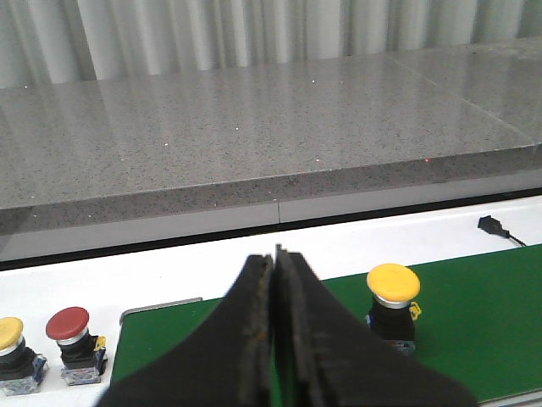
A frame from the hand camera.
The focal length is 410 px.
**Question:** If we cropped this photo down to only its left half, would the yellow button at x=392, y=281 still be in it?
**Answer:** No.

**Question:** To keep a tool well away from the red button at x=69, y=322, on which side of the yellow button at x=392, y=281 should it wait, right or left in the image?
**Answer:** Right.

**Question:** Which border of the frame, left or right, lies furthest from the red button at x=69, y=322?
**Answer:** Right.

